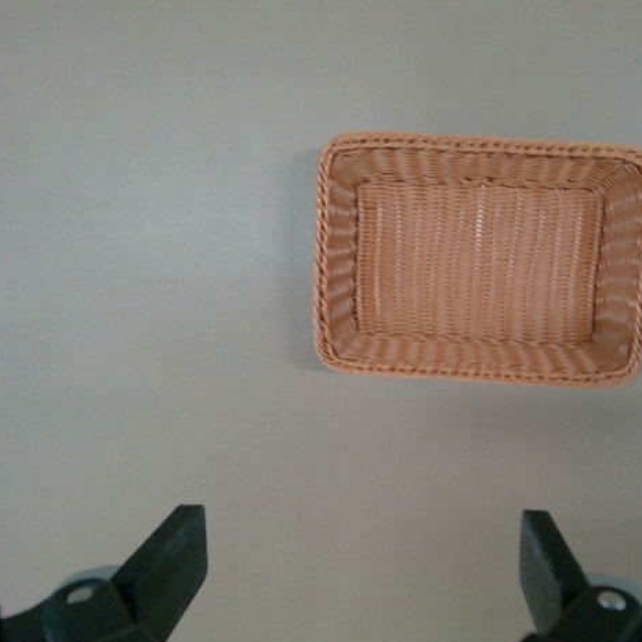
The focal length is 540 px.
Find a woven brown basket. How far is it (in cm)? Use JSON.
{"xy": [481, 258], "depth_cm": 60.4}
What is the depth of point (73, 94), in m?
0.59
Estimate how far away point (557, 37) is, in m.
0.57
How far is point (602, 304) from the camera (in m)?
0.60
